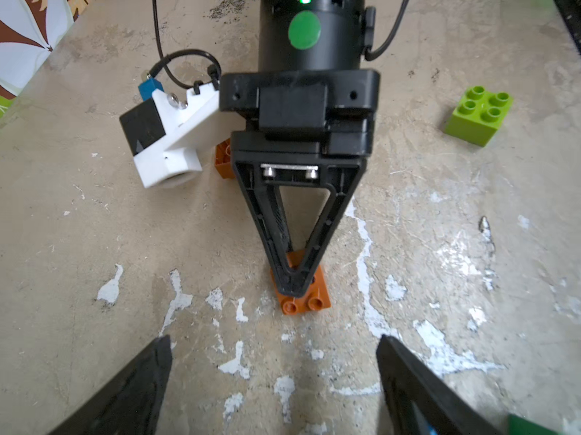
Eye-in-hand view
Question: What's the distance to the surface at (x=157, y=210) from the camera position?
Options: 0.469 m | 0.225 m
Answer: 0.225 m

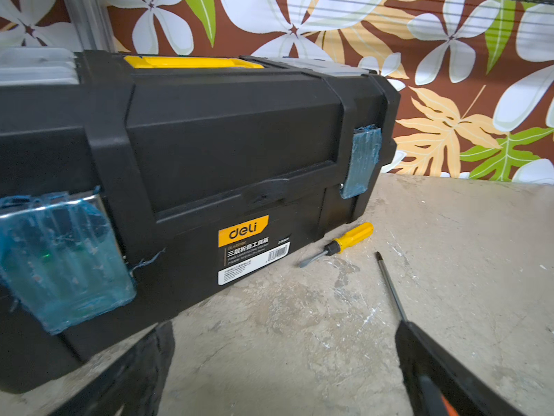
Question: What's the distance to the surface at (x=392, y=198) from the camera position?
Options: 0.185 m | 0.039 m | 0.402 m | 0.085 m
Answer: 0.402 m

